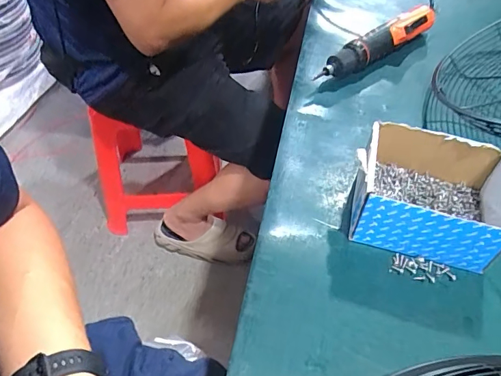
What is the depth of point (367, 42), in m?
0.614
